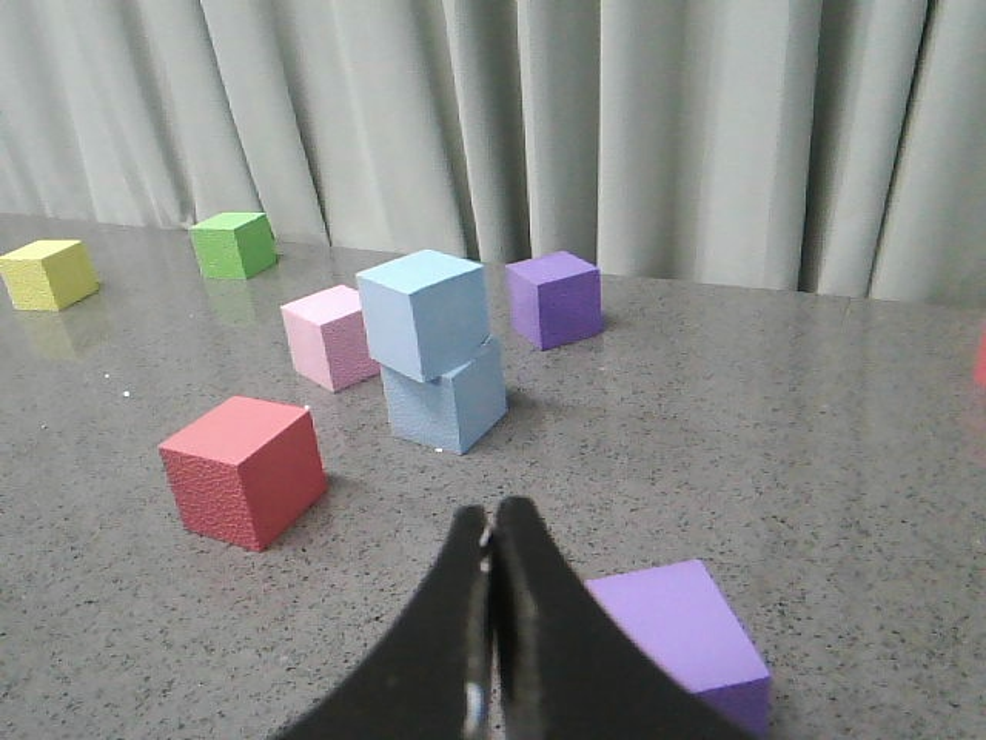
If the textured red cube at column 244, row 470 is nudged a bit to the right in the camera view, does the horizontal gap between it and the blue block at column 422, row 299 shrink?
yes

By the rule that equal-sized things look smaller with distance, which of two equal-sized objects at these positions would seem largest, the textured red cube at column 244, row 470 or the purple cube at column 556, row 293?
the textured red cube

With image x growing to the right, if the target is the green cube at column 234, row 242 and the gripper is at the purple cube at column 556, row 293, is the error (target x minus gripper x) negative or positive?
negative

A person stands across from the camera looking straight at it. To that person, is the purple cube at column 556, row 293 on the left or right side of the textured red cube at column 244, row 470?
left

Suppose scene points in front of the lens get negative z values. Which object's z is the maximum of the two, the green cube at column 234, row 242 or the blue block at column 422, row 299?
the blue block

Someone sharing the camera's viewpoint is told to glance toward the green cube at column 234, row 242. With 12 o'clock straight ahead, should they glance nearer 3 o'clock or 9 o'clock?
9 o'clock

